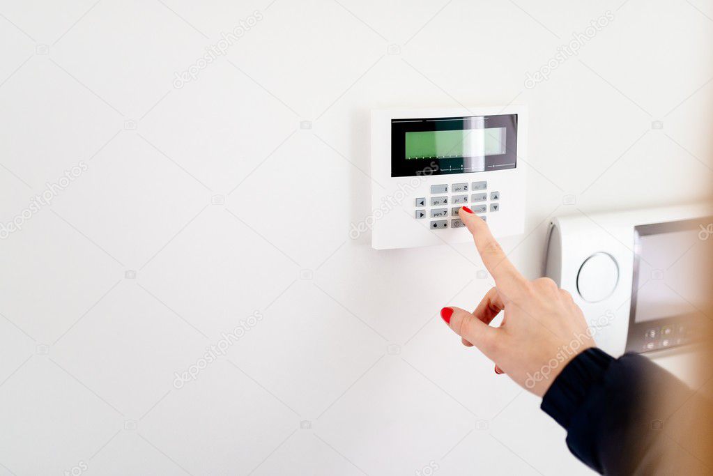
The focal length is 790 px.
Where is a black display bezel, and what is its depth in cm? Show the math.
Position in the image: (451, 162)
Edge pixels: (392, 150), (517, 138)
Span in pixels = sqrt((517 - 392)^2 + (150 - 138)^2) = 126 px
Actual span ≈ 12.5 cm
Depth = focal length * actual span / span in pixels = 790 * 12.5 / 126 = 78.4 cm
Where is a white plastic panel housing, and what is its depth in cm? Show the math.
Position in the image: (412, 188)
Edge pixels: (372, 195), (525, 171)
Span in pixels = sqrt((525 - 372)^2 + (195 - 171)^2) = 155 px
Actual span ≈ 15.6 cm
Depth = focal length * actual span / span in pixels = 790 * 15.6 / 155 = 79.5 cm
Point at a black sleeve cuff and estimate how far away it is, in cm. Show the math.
Position in the image: (575, 385)
Edge pixels: (550, 415), (601, 350)
Span in pixels = sqrt((601 - 550)^2 + (415 - 350)^2) = 83 px
Actual span ≈ 6.9 cm
Depth = focal length * actual span / span in pixels = 790 * 6.9 / 83 = 65.7 cm
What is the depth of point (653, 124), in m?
0.90
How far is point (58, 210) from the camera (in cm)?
72.5
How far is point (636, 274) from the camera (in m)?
0.89
